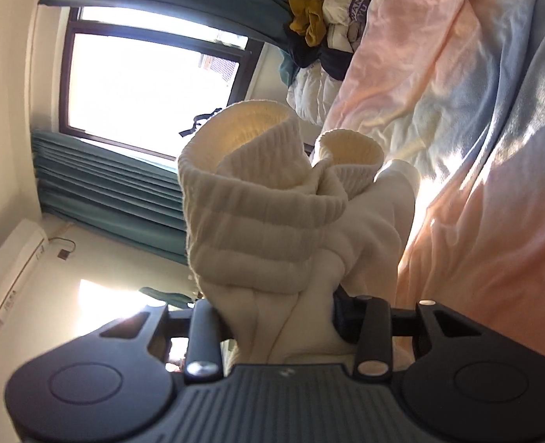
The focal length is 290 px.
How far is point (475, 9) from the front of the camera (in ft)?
0.665

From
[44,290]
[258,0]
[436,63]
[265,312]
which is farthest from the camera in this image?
[44,290]

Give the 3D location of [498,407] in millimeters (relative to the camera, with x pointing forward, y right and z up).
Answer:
(34, 43, -37)

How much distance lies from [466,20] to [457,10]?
17 mm

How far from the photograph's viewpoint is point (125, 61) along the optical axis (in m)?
1.570

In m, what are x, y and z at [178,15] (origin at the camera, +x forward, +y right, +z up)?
(1.161, -0.496, 1.045)

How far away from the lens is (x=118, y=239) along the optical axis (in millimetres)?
2221

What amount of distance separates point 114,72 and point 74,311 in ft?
5.515

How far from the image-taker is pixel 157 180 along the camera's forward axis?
6.152 ft

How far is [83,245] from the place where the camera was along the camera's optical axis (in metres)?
2.063

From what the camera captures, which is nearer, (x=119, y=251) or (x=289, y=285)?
(x=289, y=285)

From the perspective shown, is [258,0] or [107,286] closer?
[258,0]

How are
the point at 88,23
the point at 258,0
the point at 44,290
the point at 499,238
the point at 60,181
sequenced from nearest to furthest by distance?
the point at 499,238, the point at 258,0, the point at 88,23, the point at 44,290, the point at 60,181

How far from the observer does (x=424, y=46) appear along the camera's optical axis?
0.302 metres

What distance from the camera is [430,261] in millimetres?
247

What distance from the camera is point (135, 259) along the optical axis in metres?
2.184

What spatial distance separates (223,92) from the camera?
172.2 cm

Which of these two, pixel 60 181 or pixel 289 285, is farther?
pixel 60 181

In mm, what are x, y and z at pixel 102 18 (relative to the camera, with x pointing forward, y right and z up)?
(1336, -1164, 1338)

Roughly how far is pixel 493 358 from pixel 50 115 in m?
2.551

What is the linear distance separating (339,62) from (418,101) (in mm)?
737

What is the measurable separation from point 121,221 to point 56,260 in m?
0.663

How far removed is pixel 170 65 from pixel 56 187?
4.636ft
